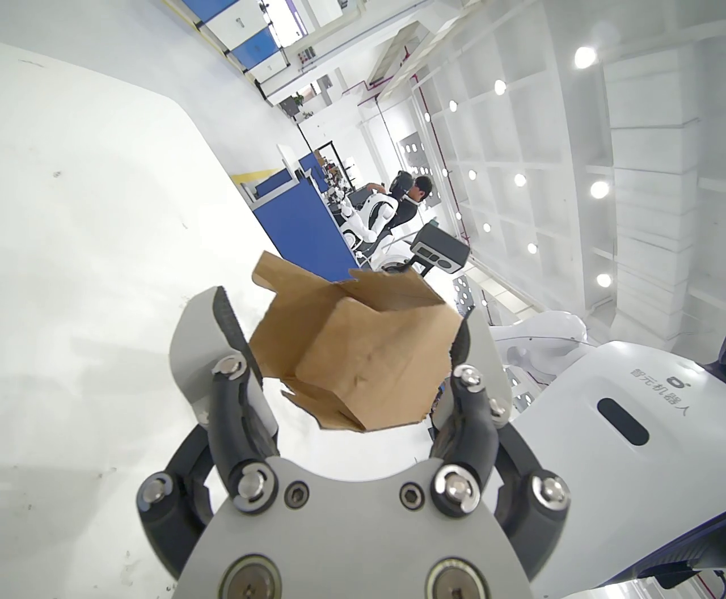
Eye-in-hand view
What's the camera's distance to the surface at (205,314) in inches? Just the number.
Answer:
3.9
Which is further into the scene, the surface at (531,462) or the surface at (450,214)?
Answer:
surface at (450,214)
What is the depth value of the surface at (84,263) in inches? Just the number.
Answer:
8.7
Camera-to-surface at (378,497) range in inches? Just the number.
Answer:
2.4
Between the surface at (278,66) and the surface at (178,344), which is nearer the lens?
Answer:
surface at (178,344)
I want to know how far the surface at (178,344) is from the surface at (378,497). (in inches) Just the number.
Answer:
3.0
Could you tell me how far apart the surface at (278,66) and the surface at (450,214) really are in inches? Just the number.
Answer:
194.6
